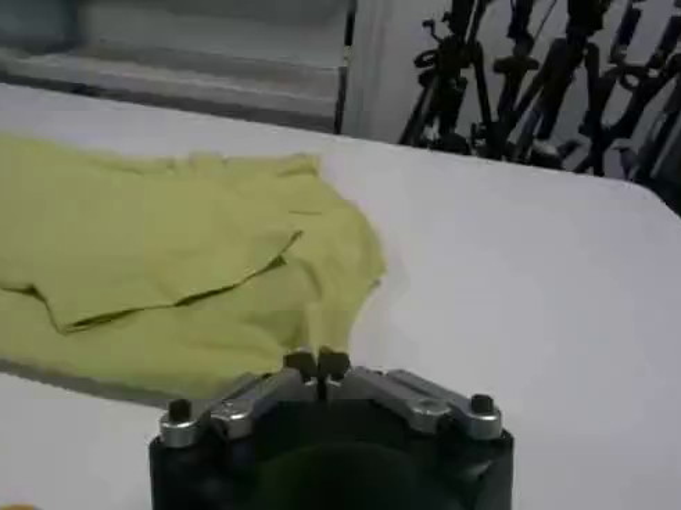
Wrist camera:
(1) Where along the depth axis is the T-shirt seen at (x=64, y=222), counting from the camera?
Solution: about 352 millimeters
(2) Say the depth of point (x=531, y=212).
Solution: about 480 millimeters
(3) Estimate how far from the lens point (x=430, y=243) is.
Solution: about 398 millimeters
